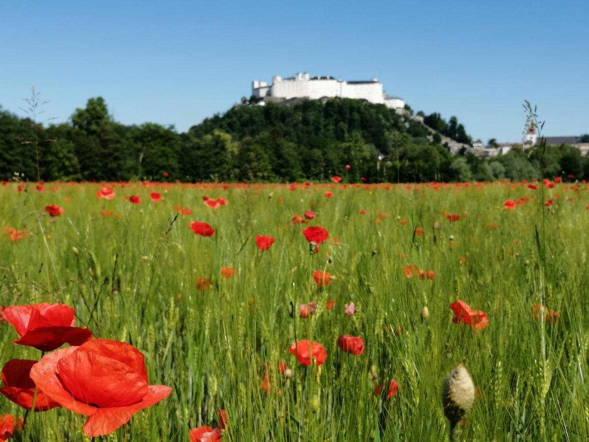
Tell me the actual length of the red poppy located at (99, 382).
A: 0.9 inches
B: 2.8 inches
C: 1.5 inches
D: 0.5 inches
B
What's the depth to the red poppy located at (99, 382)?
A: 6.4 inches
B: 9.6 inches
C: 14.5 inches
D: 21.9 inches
C
